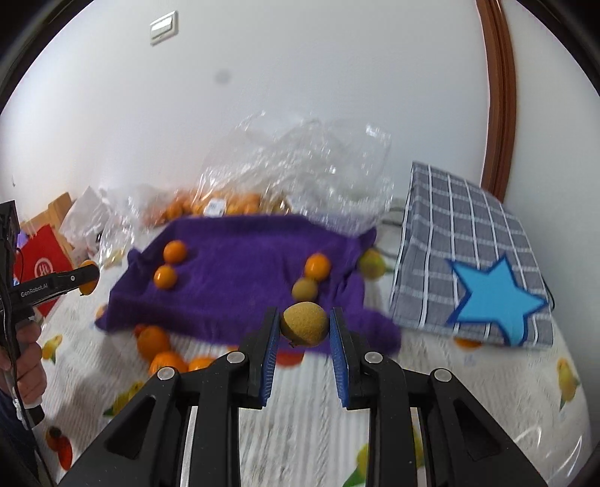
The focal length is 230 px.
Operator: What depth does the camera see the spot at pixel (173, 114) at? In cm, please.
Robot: Close to 43.3 cm.
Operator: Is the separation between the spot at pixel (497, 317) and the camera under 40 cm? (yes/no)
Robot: Yes.
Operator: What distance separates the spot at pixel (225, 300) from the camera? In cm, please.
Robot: It's about 27.0 cm away.
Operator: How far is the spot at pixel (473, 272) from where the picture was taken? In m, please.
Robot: Close to 0.246 m.
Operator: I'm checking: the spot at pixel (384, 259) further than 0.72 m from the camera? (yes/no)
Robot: No.
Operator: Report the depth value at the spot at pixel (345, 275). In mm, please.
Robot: About 273 mm.
